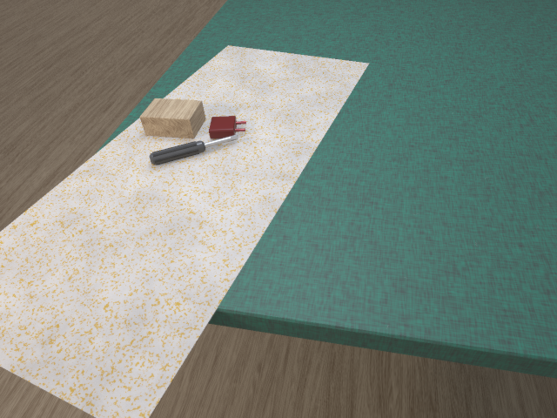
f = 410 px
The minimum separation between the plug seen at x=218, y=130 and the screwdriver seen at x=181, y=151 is 0.6 cm.
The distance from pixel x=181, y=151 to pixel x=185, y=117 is 5.4 cm.
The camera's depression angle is 44 degrees.
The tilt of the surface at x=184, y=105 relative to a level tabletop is 0 degrees.
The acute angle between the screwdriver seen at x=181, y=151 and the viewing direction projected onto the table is 72 degrees.
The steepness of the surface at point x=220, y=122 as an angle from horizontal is 0 degrees.
